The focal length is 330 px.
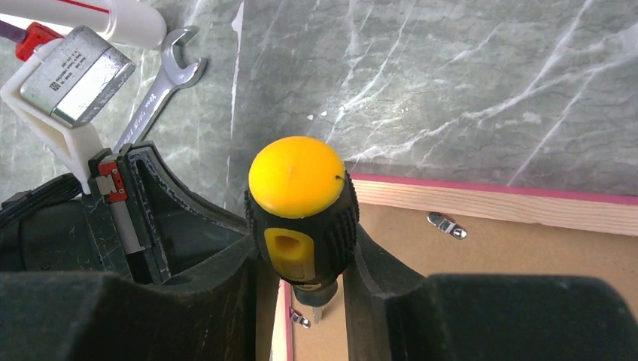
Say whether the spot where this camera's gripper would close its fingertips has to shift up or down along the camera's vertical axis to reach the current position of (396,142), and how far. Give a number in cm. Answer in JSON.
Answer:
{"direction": "up", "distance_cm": 4.2}

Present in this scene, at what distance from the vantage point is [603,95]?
156 millimetres

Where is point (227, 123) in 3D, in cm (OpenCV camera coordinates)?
(-7.8, -4.4, 26.2)

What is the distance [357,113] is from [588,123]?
12.2 centimetres

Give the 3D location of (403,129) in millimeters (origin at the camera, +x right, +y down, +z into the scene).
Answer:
(48, -30, 201)

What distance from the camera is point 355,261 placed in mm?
89

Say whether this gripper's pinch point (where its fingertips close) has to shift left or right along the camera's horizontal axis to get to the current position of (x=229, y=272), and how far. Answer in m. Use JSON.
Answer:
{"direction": "left", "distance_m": 0.018}

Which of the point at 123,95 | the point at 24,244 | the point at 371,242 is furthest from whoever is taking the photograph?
the point at 123,95

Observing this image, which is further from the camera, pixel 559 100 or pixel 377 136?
pixel 377 136

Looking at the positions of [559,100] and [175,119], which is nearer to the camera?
[559,100]

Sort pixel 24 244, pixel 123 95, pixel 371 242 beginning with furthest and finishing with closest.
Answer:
pixel 123 95 > pixel 24 244 > pixel 371 242

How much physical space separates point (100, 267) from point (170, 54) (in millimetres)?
177

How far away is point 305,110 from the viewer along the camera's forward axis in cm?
22.9

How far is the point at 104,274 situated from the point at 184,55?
27.5cm

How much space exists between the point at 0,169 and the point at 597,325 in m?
0.65

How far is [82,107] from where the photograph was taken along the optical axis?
14.4 centimetres

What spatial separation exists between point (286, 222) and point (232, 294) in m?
0.02

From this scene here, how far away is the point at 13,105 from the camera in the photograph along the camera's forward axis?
5.36 inches

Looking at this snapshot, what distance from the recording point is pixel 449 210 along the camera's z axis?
0.19 metres

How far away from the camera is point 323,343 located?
24.5 cm

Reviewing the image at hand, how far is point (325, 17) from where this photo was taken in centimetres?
21.0

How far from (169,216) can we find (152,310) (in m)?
0.16

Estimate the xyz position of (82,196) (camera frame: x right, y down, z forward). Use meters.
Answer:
(-0.116, 0.008, 0.155)

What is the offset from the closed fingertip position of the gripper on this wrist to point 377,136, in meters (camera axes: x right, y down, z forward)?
(0.039, -0.046, 0.060)

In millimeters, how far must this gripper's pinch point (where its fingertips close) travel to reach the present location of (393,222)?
74

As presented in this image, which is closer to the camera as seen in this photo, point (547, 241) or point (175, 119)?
point (547, 241)

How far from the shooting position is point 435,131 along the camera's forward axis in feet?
0.63
